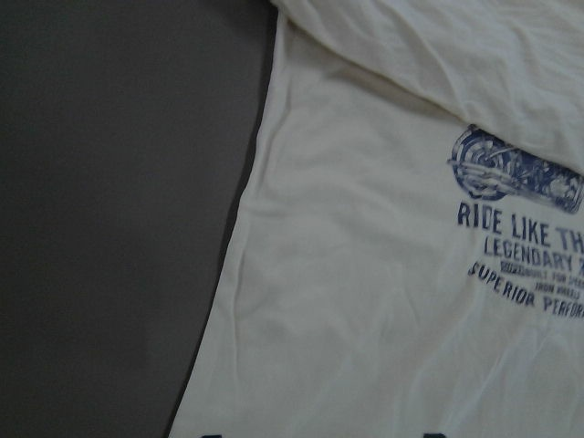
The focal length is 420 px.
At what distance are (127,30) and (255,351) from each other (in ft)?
0.583

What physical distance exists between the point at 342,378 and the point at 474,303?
0.095 m

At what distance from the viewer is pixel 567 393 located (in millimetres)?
273

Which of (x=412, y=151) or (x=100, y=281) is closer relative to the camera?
(x=100, y=281)

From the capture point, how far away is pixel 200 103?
0.739 ft

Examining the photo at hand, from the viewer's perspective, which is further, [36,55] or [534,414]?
[534,414]

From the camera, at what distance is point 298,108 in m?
0.242

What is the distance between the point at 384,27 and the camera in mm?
247

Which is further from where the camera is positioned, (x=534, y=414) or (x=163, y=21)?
(x=534, y=414)

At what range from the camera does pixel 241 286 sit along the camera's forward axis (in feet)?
0.717

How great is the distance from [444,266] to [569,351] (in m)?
0.111

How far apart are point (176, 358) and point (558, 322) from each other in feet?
0.791

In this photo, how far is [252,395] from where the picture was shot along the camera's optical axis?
21.3cm

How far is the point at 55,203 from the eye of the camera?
19.8cm

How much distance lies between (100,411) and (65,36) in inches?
7.11

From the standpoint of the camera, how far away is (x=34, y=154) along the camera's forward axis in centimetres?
19.7

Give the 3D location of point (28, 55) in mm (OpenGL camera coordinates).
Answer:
(-126, 80, -202)

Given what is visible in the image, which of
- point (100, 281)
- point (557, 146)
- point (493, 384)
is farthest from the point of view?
point (557, 146)

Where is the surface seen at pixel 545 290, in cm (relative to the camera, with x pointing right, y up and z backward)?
(16.4, -4.5, -27.6)

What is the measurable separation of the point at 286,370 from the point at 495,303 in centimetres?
13.7

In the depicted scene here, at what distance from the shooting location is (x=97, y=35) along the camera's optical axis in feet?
0.698

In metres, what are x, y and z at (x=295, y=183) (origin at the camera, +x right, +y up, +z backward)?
(0.002, 0.021, -0.235)

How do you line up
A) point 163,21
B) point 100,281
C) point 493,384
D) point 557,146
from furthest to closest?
1. point 557,146
2. point 493,384
3. point 163,21
4. point 100,281
